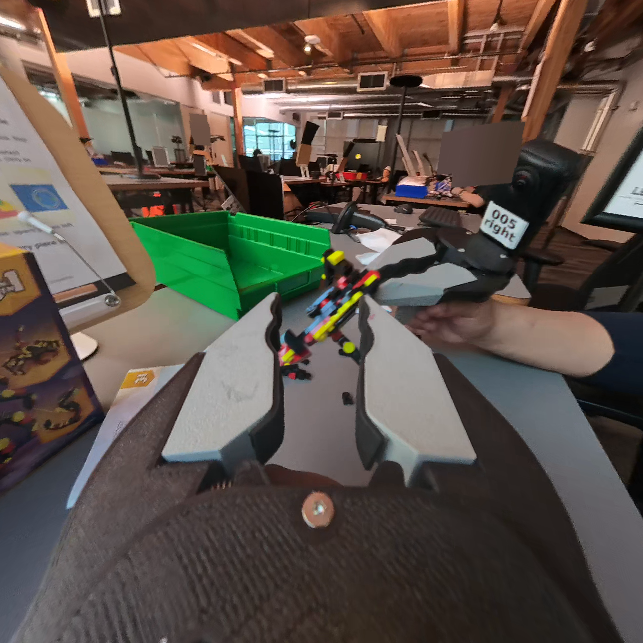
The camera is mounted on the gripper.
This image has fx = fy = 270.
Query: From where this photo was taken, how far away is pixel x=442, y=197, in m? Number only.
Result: 2.542
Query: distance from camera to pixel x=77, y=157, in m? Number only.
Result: 0.277
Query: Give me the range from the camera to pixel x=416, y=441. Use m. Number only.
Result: 0.065
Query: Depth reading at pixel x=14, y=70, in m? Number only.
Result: 4.508
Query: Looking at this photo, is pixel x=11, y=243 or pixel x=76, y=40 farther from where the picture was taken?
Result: pixel x=76, y=40
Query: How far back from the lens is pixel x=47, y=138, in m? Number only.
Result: 0.258
